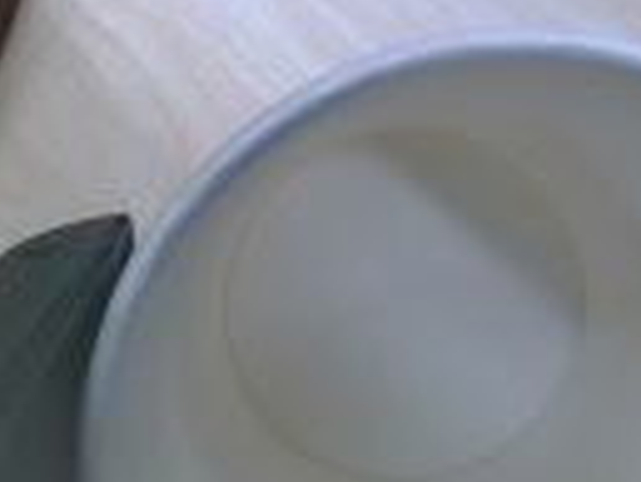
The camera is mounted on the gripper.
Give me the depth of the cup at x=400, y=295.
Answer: 16.4 centimetres.
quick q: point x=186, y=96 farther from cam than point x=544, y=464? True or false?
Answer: True
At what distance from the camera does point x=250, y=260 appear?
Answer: 16.6 centimetres, roughly.
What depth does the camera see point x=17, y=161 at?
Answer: Depth: 17.5 centimetres.
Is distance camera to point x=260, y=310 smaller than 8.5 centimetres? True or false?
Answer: False
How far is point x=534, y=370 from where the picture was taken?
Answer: The camera is 16.3 centimetres from point x=534, y=370.
